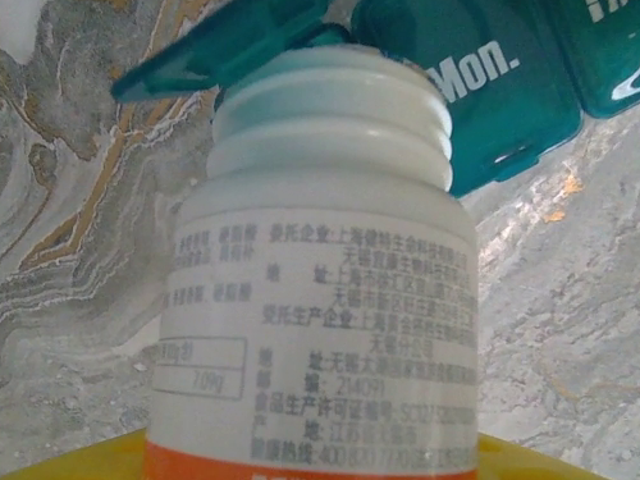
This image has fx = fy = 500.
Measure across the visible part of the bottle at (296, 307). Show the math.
Physical size ≈ 4.1 cm
Endpoints: (167, 307), (478, 307)
Size in pixels = 478 − 167 = 311 px
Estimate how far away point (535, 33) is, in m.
0.082
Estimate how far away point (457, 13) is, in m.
0.082
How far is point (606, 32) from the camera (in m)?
0.081
